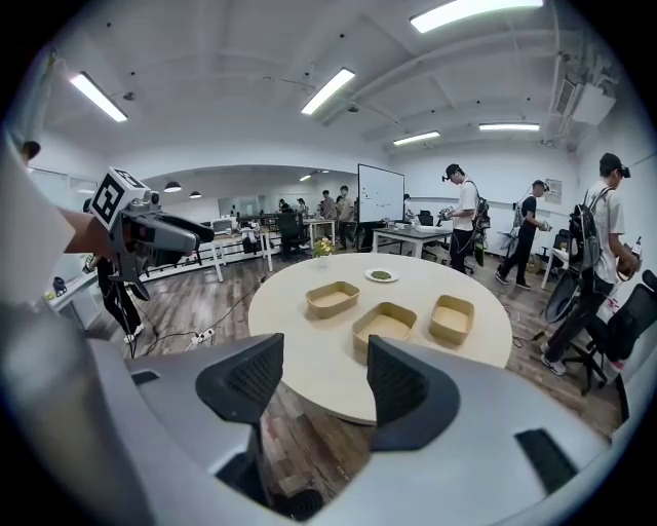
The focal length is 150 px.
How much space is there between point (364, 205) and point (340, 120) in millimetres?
3087

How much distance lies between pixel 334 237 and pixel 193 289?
365.8 cm

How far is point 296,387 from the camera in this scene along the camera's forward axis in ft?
0.787

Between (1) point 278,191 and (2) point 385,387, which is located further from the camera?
(1) point 278,191

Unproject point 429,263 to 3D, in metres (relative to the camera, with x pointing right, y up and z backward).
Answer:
(0.621, -0.015, -0.854)

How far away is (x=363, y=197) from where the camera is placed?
7.653 ft

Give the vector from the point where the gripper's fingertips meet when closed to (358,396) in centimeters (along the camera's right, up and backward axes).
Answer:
(6.1, -18.8, -11.6)

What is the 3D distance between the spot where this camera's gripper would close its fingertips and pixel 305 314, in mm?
379

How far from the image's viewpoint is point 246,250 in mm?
3668

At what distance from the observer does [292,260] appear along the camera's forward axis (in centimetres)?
338.4

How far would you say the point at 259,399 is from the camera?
60 mm

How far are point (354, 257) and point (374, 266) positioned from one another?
7.68 inches

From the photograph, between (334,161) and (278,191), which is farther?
(278,191)

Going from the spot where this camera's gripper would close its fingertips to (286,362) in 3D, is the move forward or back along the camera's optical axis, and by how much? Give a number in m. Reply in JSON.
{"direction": "forward", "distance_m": 0.191}

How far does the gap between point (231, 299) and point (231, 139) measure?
3.510m

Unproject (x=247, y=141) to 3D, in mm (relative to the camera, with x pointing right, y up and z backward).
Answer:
(-1877, 2800, -2856)

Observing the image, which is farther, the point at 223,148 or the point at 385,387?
the point at 223,148

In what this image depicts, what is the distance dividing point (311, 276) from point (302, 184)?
498.5cm

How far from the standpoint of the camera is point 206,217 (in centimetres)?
370.7

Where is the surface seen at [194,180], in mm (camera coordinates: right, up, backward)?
(-3775, 2281, -3278)

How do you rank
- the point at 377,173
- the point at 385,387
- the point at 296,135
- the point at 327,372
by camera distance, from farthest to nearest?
the point at 296,135 → the point at 377,173 → the point at 327,372 → the point at 385,387

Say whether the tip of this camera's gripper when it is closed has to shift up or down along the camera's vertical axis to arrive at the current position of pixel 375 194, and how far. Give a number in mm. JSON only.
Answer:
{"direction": "up", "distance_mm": 1169}

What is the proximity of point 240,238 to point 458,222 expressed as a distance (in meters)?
3.138

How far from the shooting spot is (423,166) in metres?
3.865

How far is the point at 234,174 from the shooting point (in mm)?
3821

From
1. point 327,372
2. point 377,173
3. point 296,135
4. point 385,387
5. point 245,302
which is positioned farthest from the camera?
point 296,135

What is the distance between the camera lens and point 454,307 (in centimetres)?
41.6
